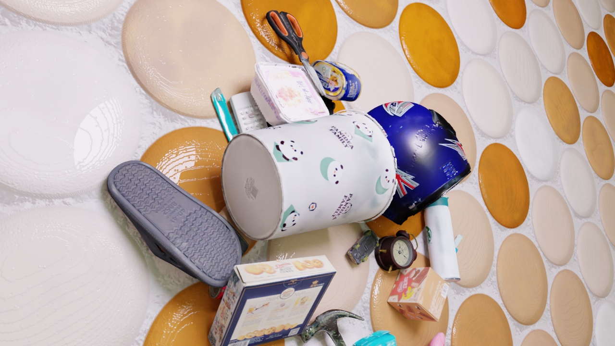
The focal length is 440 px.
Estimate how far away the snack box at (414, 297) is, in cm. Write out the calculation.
Edges: (388, 296), (447, 296)
True size: about 13.5 cm
Size in pixels = 447 - 388 = 59 px
Depth = focal length * true size / size in pixels = 440 * 13.5 / 59 = 100.7 cm
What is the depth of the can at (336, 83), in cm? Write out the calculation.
Edges: (313, 62), (358, 96)
True size: about 12.6 cm
Size in pixels = sqrt((358 - 313)^2 + (96 - 62)^2) = 56 px
Depth = focal length * true size / size in pixels = 440 * 12.6 / 56 = 99.0 cm
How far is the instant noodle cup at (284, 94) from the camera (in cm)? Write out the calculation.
Edges: (252, 96), (321, 96)
True size: about 14.2 cm
Size in pixels = 321 - 252 = 69 px
Depth = focal length * true size / size in pixels = 440 * 14.2 / 69 = 90.6 cm
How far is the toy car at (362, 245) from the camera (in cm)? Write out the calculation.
Edges: (375, 234), (351, 261)
True size: about 8.1 cm
Size in pixels = sqrt((375 - 351)^2 + (261 - 234)^2) = 36 px
Depth = focal length * true size / size in pixels = 440 * 8.1 / 36 = 99.0 cm
